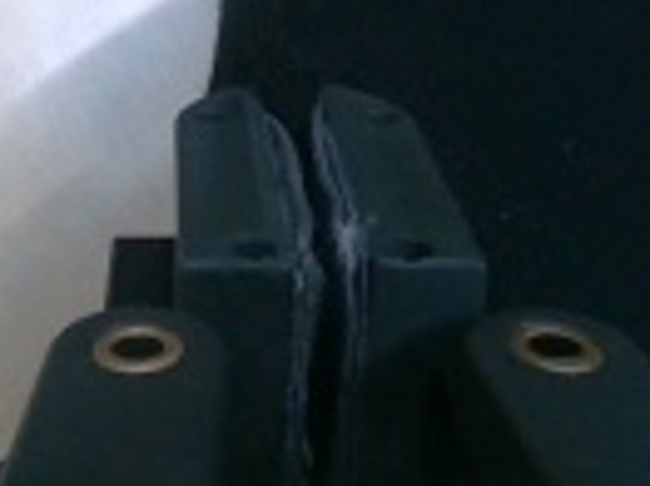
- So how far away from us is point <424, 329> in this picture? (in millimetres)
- Somewhere near 79 millimetres.
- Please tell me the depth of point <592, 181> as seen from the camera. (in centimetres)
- Roughly 17 centimetres.
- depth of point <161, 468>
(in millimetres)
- Around 62 millimetres.
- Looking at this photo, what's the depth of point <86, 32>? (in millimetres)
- 159 millimetres or so.
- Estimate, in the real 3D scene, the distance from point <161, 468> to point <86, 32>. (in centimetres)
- They're about 11 centimetres apart.
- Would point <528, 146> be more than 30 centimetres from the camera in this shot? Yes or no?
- No.
